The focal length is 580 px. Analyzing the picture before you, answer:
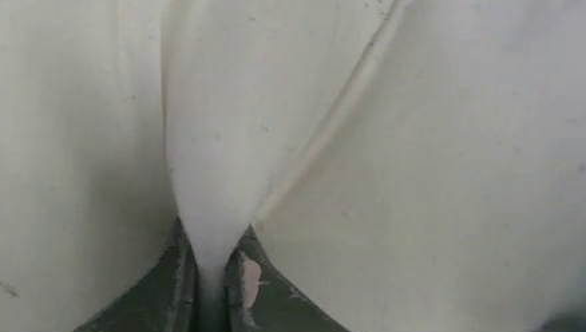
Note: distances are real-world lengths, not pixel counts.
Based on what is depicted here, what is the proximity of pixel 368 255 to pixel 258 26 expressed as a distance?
6.3 cm

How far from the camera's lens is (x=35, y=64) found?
138mm

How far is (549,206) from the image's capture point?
157 mm

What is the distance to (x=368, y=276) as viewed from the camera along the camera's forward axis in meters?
0.147

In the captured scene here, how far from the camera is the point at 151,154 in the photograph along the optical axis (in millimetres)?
141

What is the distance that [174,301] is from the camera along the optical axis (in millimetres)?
92

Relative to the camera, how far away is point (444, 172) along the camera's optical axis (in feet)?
0.498

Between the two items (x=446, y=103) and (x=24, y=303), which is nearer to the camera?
(x=24, y=303)

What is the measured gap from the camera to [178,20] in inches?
5.56

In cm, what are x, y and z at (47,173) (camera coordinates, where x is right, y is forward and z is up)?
(-6.1, 13.7, -0.2)

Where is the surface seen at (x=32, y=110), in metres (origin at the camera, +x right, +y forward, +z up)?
(-0.065, 0.138, 0.014)

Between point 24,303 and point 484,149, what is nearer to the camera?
point 24,303

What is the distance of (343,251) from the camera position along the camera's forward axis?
0.482 feet

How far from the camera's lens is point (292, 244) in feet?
0.477

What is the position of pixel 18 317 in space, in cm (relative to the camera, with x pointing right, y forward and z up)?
(-6.6, 13.2, -3.7)

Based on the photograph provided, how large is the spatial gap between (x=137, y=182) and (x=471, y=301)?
90mm

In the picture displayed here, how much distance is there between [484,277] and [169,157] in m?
0.086

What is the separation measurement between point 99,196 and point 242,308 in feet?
0.215

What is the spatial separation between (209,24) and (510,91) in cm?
8.0
